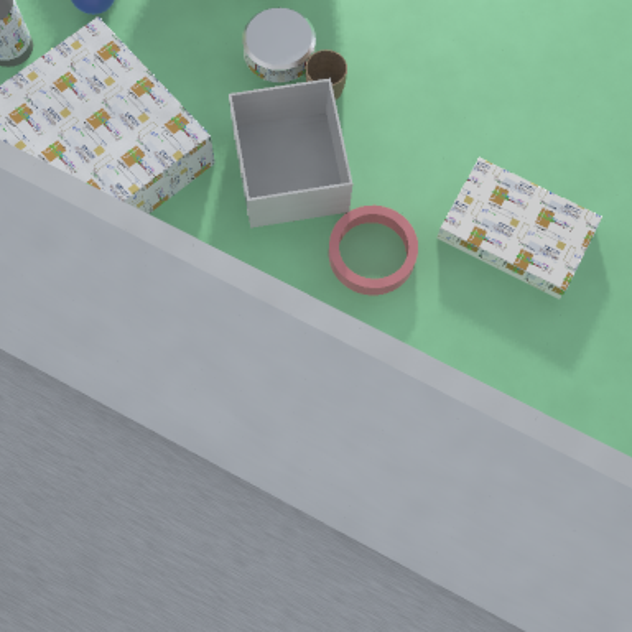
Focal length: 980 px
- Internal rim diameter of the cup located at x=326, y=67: 4 centimeters
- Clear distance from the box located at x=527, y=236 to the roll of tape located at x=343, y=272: 3 centimeters
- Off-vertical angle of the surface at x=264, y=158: 90°
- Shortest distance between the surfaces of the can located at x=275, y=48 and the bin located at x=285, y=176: 4 centimeters
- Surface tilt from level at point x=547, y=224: 0°
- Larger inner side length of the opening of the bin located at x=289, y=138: 12 centimeters
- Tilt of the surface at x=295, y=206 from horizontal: 90°
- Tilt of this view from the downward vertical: 18°
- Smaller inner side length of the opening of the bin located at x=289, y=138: 11 centimeters
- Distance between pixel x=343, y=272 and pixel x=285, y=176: 14 centimeters
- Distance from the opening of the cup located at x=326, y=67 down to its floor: 4 centimeters
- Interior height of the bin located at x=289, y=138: 7 centimeters
